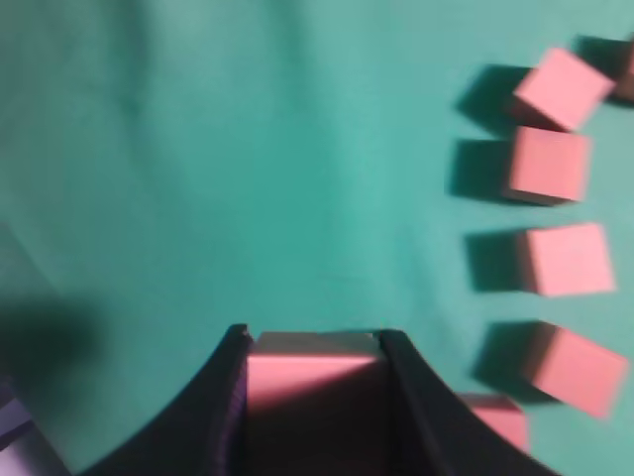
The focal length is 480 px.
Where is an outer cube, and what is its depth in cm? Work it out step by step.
Pixel: (560, 93)
Opposite edges: (532, 71), (587, 118)
Size in the image = sqrt((587 - 532)**2 + (118 - 71)**2) = 72 px
Physical size ~ 3.3 cm
Distance from the camera = focal length * physical size / size in the image = 480 * 3.3 / 72 = 22.0 cm
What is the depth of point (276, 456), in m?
0.097
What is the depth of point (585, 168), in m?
0.244
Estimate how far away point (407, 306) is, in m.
0.248
